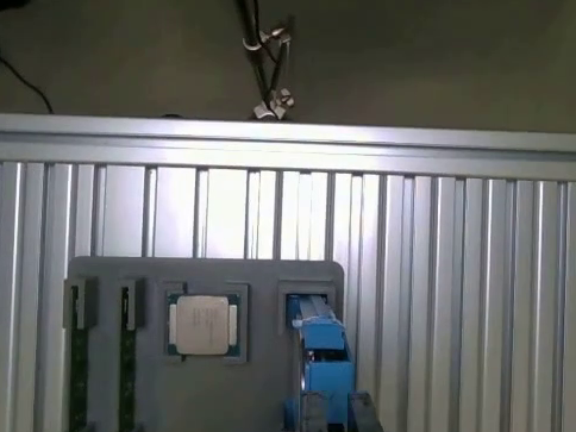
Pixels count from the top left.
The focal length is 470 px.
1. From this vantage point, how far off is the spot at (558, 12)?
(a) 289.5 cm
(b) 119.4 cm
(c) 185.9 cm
b
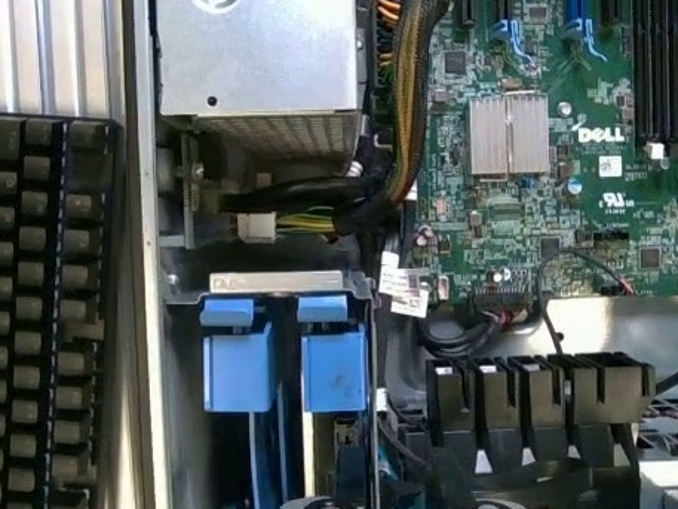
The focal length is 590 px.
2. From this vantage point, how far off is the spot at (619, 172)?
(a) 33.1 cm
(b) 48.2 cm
a
